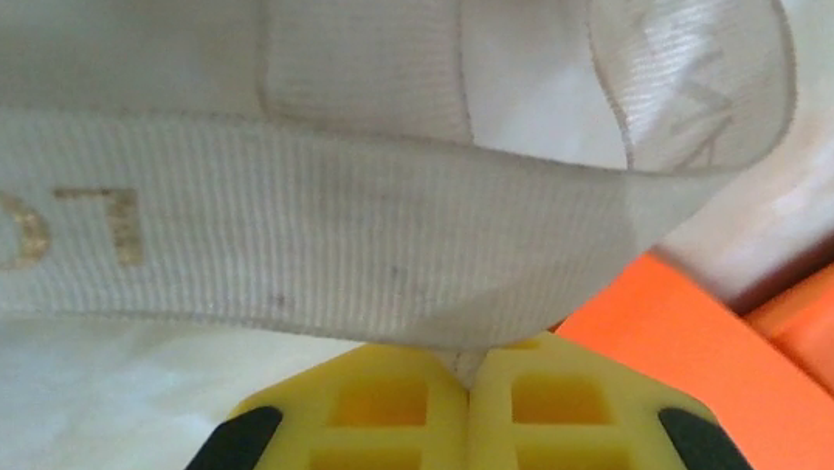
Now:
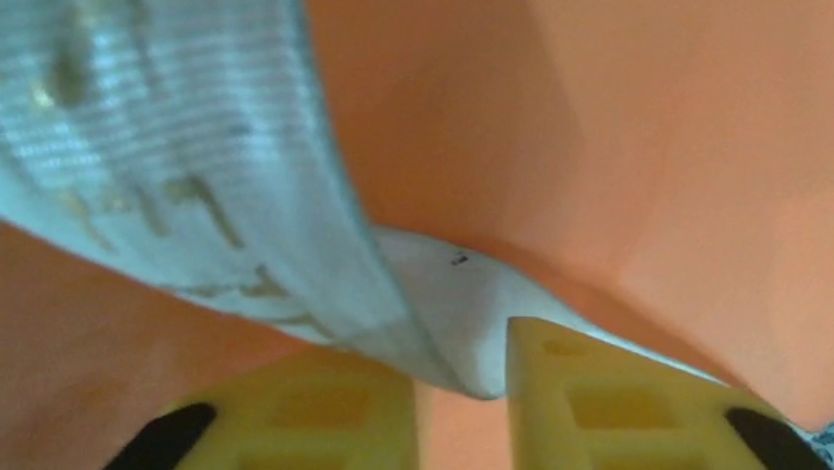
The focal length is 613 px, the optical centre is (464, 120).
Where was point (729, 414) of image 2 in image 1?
on the gripper
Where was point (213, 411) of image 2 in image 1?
on the gripper
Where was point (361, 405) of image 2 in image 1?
on the gripper
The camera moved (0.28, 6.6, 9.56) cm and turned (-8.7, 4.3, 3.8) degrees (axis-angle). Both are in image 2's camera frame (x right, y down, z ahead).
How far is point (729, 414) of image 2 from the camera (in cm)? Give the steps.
Match in image 1: it moves with the camera, so can't triangulate
Depth ≈ 6.3 cm
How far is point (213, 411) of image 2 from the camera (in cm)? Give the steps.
Match in image 1: it moves with the camera, so can't triangulate
Depth ≈ 6.4 cm
